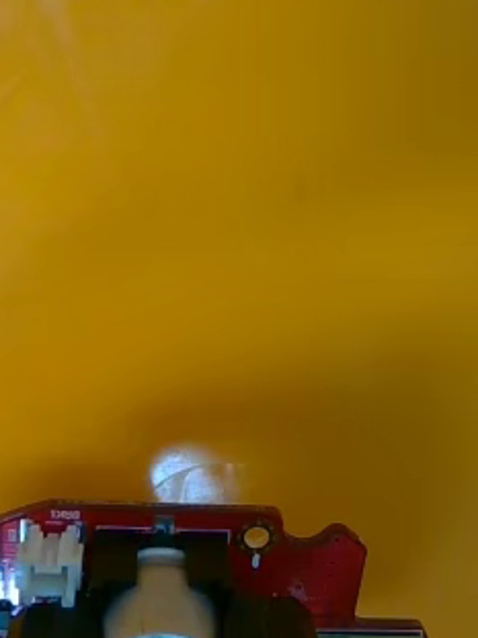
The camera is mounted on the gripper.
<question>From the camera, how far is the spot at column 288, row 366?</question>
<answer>Depth: 12.9 cm.</answer>
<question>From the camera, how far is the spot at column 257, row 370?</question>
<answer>Depth: 13.0 cm.</answer>
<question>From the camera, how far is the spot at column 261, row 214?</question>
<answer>Depth: 11.7 cm.</answer>
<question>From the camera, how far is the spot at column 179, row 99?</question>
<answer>Depth: 10.8 cm.</answer>
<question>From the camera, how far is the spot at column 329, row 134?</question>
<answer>Depth: 11.1 cm.</answer>
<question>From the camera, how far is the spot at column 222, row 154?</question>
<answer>Depth: 11.2 cm.</answer>
